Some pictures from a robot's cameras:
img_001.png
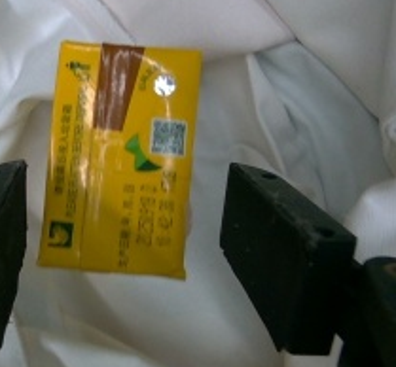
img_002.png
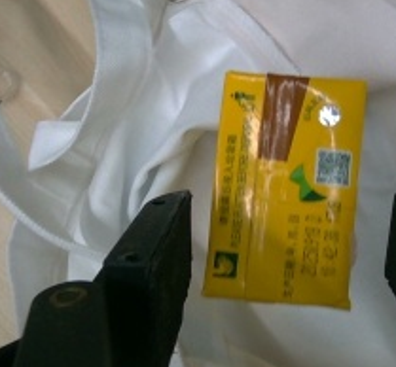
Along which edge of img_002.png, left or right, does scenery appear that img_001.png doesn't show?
left
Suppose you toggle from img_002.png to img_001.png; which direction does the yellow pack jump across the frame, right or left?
left
